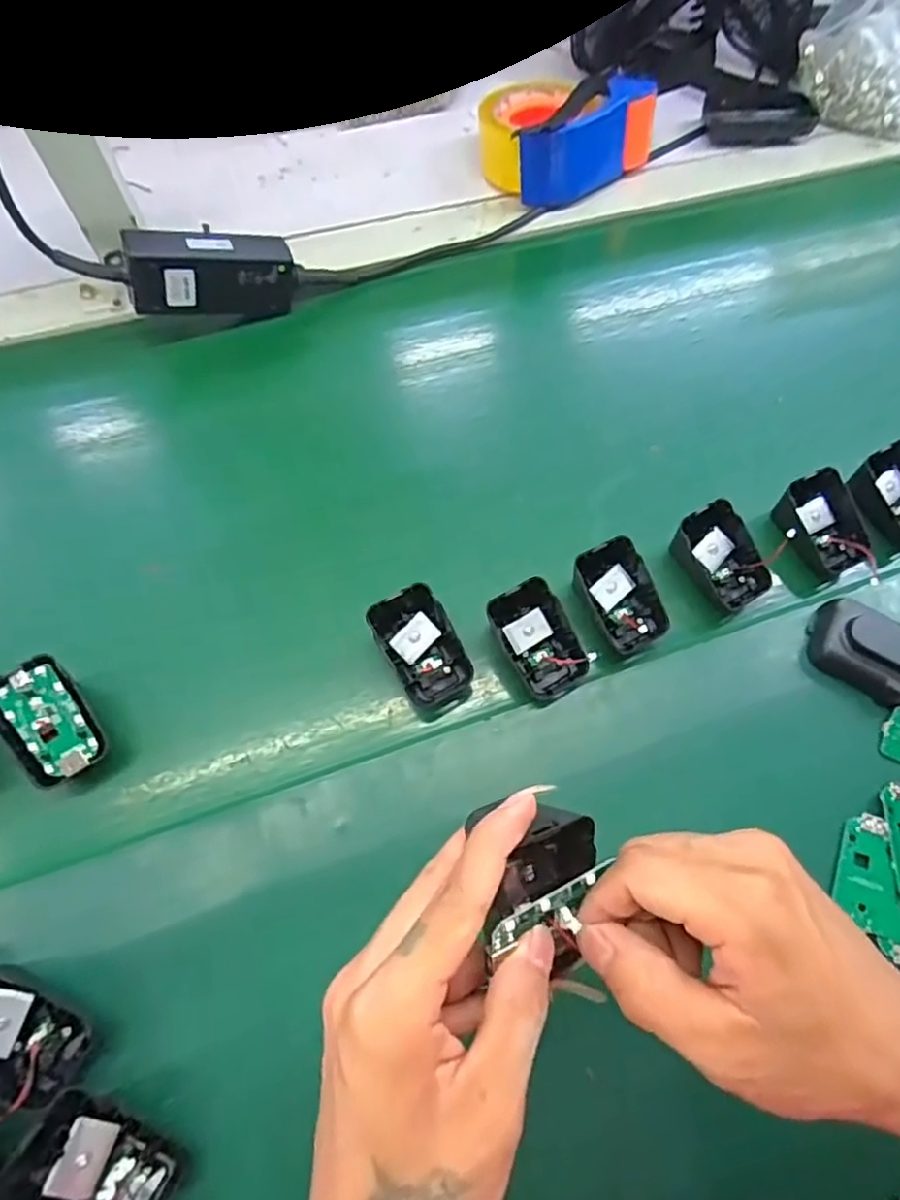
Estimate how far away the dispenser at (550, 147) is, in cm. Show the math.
Endpoints: (479, 140), (652, 140)
Real span ≈ 15.8 cm
Span in the image = 652 − 479 = 173 px
Focal length ≈ 660 px
Depth = focal length × real span ÷ span in the image = 660 × 15.8 ÷ 173 = 60.3 cm
